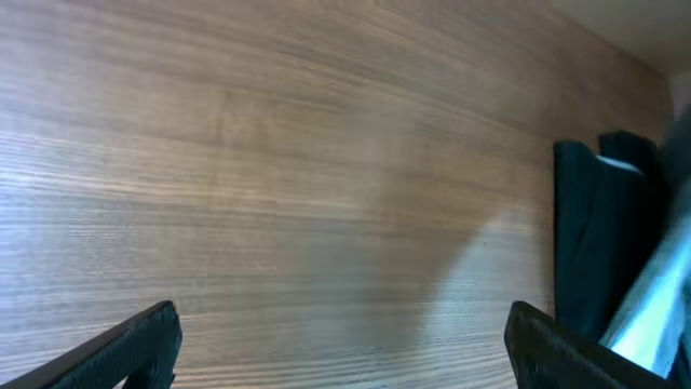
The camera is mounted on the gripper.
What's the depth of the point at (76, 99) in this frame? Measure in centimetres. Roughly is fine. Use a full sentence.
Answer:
The depth of the point at (76, 99) is 24 centimetres.
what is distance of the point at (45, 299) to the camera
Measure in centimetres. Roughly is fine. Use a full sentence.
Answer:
The z-distance from the camera to the point at (45, 299) is 22 centimetres.
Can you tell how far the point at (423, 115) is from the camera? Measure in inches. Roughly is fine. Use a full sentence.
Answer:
Seen from the camera, the point at (423, 115) lies at a depth of 16 inches.
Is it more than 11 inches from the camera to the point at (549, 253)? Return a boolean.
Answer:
true
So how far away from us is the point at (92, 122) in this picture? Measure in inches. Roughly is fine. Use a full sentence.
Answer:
The distance between the lens and the point at (92, 122) is 10 inches.
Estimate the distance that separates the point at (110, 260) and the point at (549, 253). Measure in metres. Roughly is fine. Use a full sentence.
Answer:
Taking depth into account, the point at (110, 260) and the point at (549, 253) are 0.50 metres apart.
